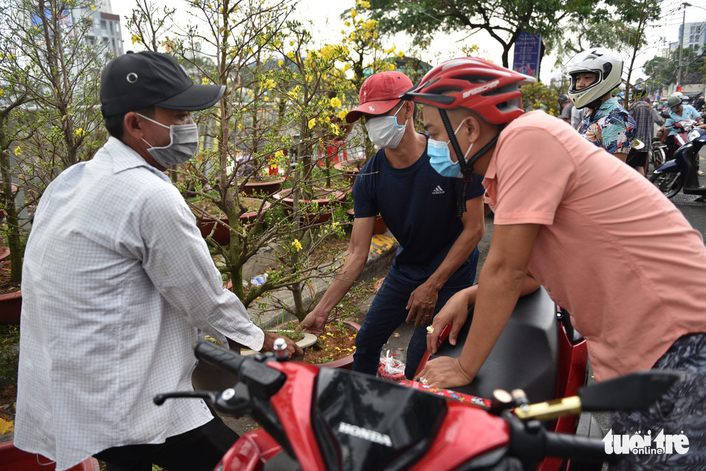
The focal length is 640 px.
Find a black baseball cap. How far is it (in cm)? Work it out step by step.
Location: (153, 85)
Edge pixels: (100, 81), (223, 90)
Apparent size = √((223 − 100)² + (90 − 81)²) = 123 px
True size ≈ 26.1 cm
Distance from the camera = focal length × true size / apparent size = 640 × 26.1 / 123 = 135.8 cm
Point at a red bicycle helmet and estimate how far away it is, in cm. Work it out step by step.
Location: (473, 88)
Edge pixels: (402, 94), (521, 94)
Apparent size = 521 − 402 = 119 px
True size ≈ 25.0 cm
Distance from the camera = focal length × true size / apparent size = 640 × 25.0 / 119 = 134.5 cm
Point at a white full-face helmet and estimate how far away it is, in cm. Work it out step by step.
Location: (601, 70)
Edge pixels: (572, 102), (613, 51)
Apparent size = √((613 − 572)² + (102 − 51)²) = 65 px
True size ≈ 29.0 cm
Distance from the camera = focal length × true size / apparent size = 640 × 29.0 / 65 = 285.5 cm
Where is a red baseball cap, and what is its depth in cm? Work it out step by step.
Location: (380, 94)
Edge pixels: (346, 119), (405, 75)
Apparent size = √((405 − 346)² + (119 − 75)²) = 74 px
True size ≈ 23.2 cm
Distance from the camera = focal length × true size / apparent size = 640 × 23.2 / 74 = 200.6 cm
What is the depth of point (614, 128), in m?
2.703
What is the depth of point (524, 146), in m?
1.205
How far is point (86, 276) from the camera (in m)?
1.272
